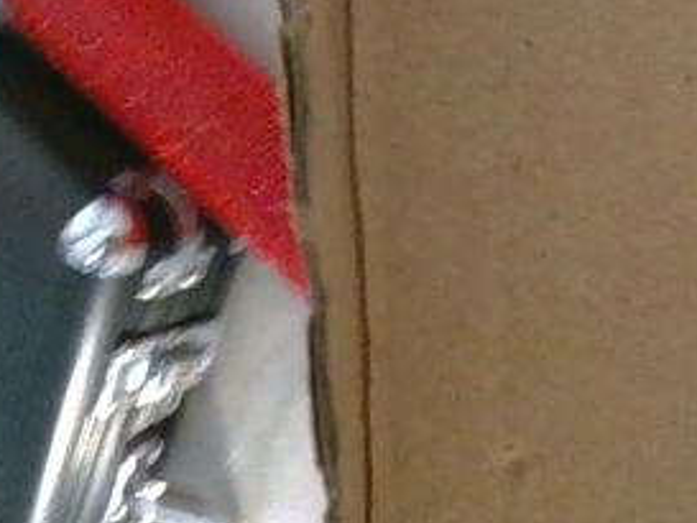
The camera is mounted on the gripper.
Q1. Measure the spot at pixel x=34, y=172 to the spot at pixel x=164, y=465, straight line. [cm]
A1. 12.4 cm.

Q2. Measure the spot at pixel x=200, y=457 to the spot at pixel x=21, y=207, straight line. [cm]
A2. 11.4 cm.

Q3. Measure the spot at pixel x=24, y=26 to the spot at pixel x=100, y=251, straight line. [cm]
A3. 8.7 cm.

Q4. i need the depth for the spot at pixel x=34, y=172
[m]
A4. 0.275 m.

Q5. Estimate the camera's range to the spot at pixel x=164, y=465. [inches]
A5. 13.8 in.

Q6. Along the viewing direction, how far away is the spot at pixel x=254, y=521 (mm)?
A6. 334 mm.

